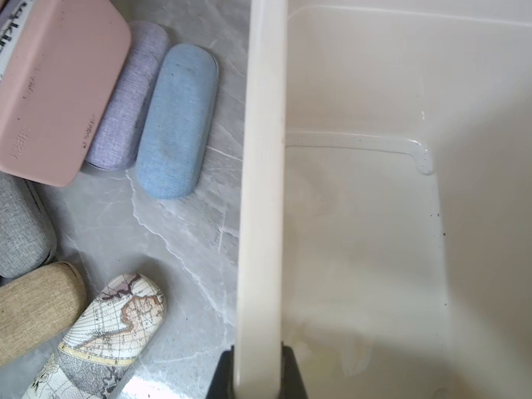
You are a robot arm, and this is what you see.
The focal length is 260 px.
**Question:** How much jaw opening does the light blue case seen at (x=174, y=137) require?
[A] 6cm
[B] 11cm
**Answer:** [A]

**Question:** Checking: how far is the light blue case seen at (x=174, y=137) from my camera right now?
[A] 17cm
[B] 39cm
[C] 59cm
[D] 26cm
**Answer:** [D]

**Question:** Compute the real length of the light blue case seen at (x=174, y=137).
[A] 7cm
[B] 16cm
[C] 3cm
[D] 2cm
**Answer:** [B]

